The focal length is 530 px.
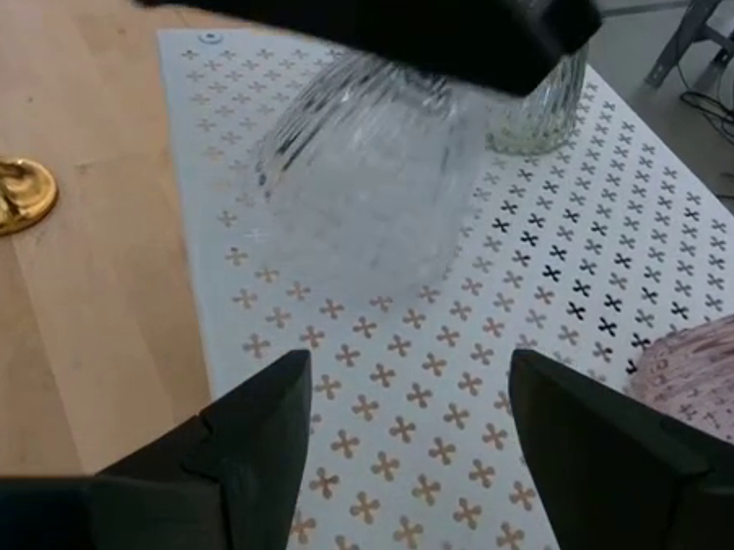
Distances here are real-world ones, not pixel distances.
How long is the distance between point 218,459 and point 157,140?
1.261ft

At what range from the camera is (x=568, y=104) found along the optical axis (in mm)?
225

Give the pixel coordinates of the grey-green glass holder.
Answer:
(536, 104)

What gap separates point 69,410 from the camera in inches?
10.33

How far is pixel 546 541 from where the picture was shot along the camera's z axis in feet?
0.45

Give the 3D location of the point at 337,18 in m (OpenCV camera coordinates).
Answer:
(-0.006, -0.050, 0.102)

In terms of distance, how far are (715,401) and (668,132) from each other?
245.5 centimetres

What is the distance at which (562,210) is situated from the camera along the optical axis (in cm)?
21.2

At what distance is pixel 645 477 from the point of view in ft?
0.21

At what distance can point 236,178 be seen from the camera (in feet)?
0.61

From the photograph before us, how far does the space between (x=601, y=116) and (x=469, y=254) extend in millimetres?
124

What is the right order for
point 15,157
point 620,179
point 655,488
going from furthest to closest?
1. point 15,157
2. point 620,179
3. point 655,488

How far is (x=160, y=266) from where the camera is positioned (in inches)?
12.87

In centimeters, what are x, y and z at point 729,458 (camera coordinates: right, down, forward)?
(4.3, 2.2, 6.2)

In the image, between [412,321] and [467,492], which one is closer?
[467,492]

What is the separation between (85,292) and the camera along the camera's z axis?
0.31 metres

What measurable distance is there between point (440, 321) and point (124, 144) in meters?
0.32

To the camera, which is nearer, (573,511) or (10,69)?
(573,511)
